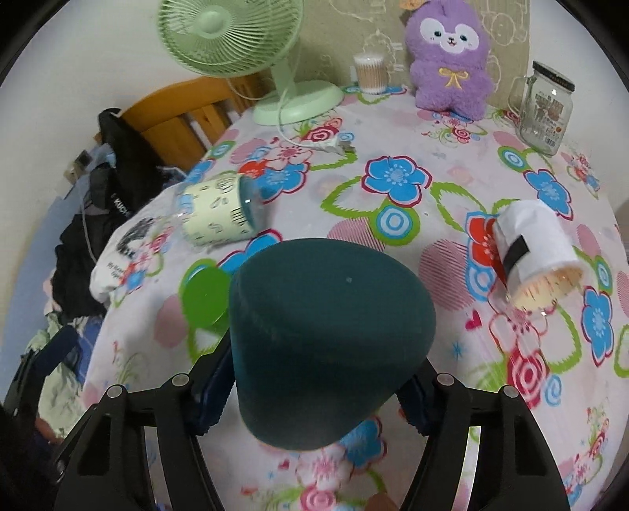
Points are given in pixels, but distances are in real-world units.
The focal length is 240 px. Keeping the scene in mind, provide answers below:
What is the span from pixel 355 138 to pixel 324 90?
16.2 centimetres

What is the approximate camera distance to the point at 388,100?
330 millimetres

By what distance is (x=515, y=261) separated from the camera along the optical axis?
0.13 m

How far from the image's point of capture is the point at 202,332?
0.677ft

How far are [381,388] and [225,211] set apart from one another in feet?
0.60

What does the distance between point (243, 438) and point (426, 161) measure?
333mm

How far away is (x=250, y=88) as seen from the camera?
41.3 centimetres

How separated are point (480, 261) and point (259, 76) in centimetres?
56.4

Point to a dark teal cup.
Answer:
(326, 338)

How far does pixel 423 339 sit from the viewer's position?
0.217ft

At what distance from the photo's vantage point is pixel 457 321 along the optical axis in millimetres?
158

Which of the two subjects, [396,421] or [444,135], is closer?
[396,421]

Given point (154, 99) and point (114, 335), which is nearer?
point (114, 335)

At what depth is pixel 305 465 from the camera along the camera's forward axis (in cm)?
13.5

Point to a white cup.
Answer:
(538,255)

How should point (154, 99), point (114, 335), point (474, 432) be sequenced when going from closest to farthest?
point (474, 432), point (114, 335), point (154, 99)

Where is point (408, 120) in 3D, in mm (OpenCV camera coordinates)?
(142, -221, 288)

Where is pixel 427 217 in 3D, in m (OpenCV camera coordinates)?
(0.107, -0.048, 0.205)

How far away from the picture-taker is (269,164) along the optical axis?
0.980 feet
